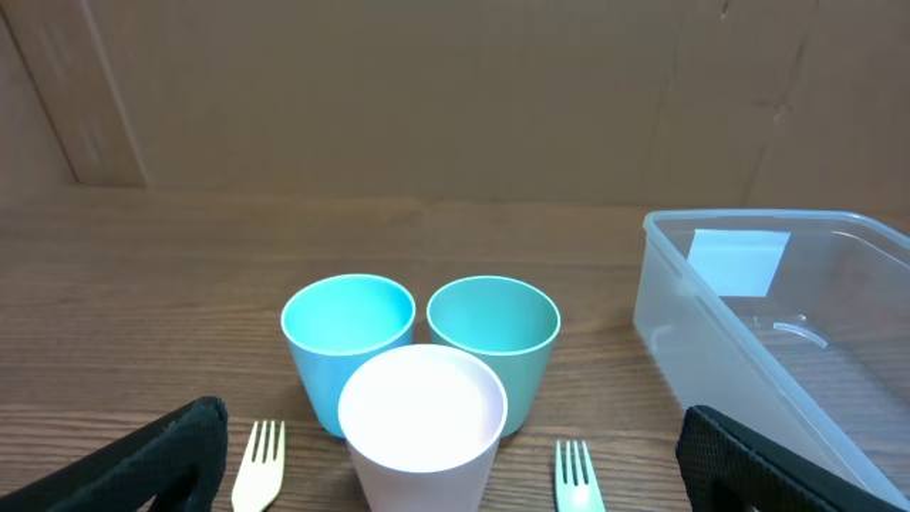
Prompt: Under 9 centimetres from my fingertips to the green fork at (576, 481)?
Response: Nope

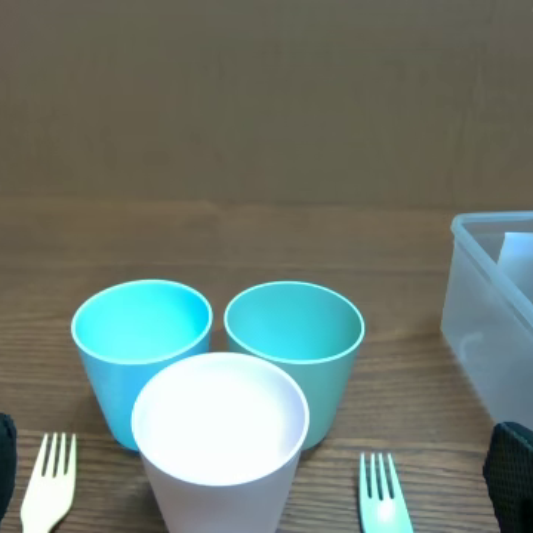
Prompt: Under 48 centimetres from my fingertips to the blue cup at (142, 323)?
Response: Yep

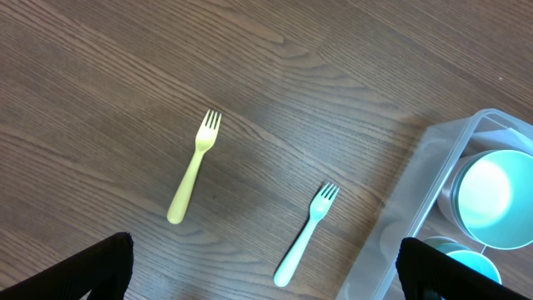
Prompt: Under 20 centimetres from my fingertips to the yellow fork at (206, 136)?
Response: Nope

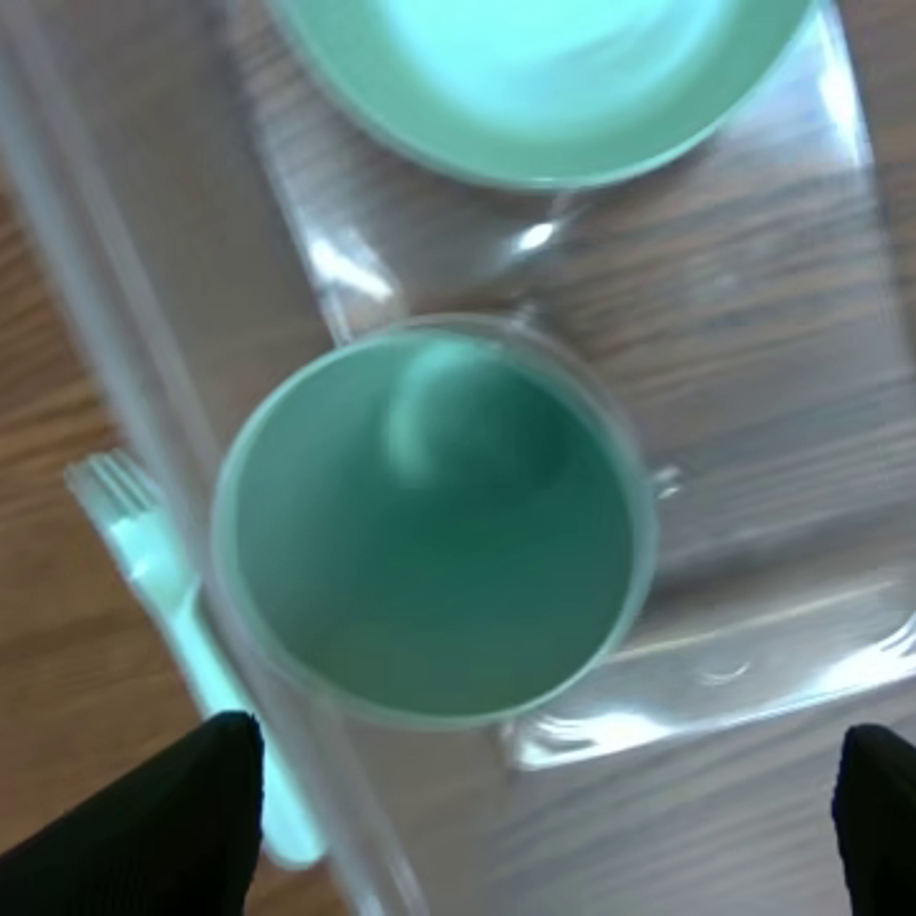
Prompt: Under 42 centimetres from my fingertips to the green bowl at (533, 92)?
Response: Yep

